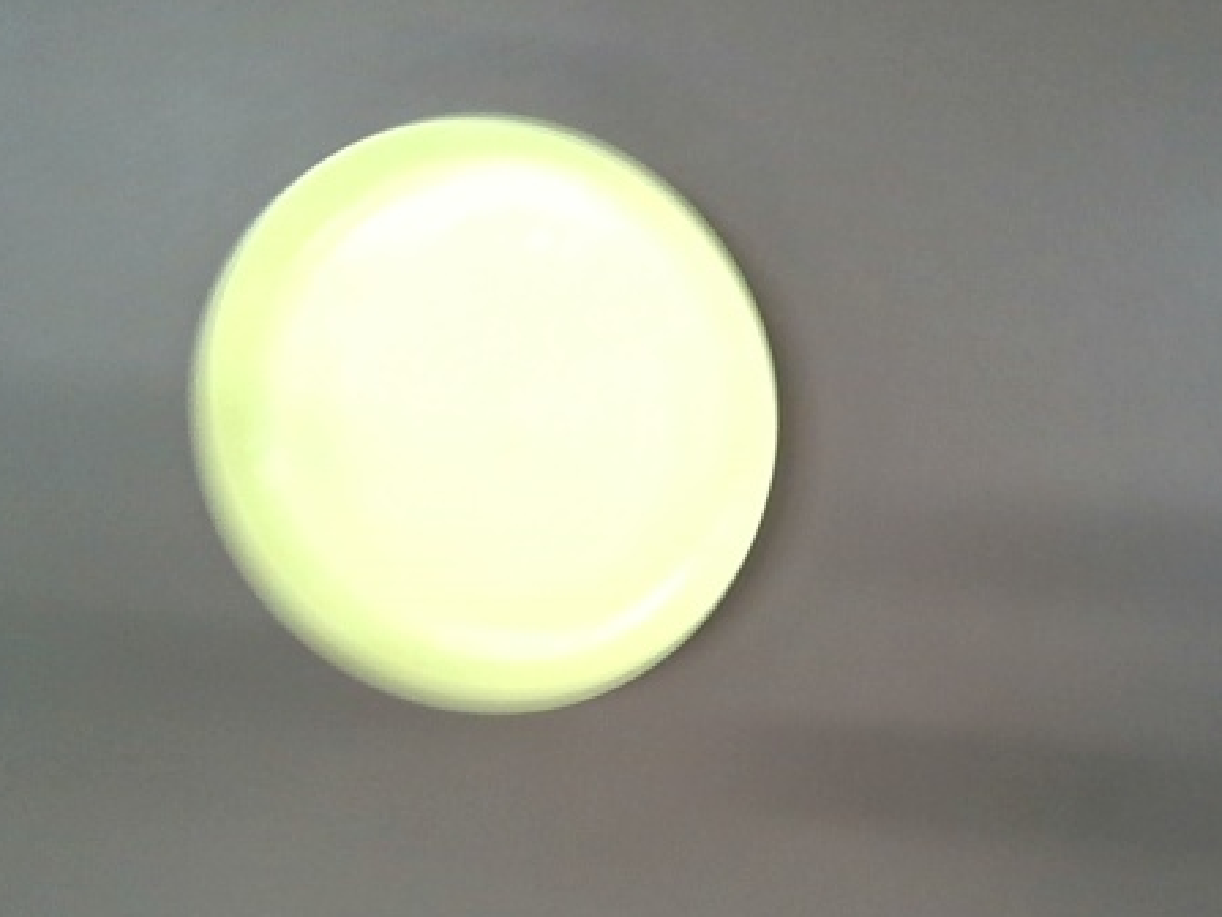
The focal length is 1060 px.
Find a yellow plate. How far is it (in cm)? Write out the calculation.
Position in the image: (484, 399)
Edge pixels: (484, 118), (484, 708)
Span in pixels = 708 - 118 = 590 px
Actual span ≈ 19.1 cm
Depth = focal length * actual span / span in pixels = 1060 * 19.1 / 590 = 34.3 cm
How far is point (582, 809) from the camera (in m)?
0.380
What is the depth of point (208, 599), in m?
0.367
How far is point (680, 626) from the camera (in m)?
0.354
